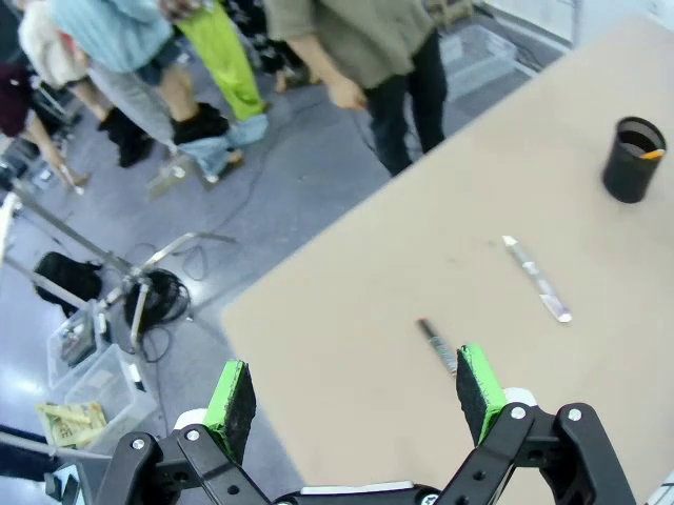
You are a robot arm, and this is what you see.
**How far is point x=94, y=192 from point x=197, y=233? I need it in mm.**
1763 mm

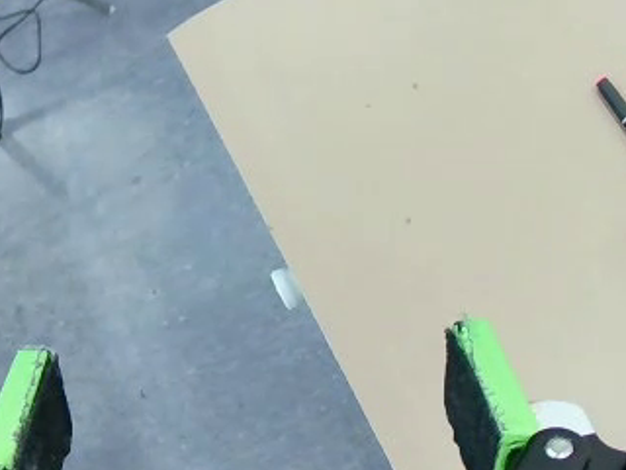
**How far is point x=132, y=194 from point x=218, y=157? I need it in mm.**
204 mm

